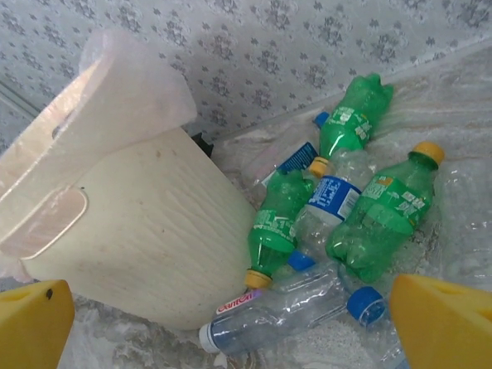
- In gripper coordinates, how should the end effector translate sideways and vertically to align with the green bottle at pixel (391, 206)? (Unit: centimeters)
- right by 15.7 cm, down by 9.2 cm
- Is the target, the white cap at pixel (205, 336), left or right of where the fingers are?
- left
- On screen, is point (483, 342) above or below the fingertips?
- below
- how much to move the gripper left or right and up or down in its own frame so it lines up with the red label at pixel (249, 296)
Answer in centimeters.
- right by 2.4 cm, down by 20.5 cm
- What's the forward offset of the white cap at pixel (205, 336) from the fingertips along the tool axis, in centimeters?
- 18.4 cm
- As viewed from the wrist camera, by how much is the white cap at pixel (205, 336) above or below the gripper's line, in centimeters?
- down by 25.8 cm
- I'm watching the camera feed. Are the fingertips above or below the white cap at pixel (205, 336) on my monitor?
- above
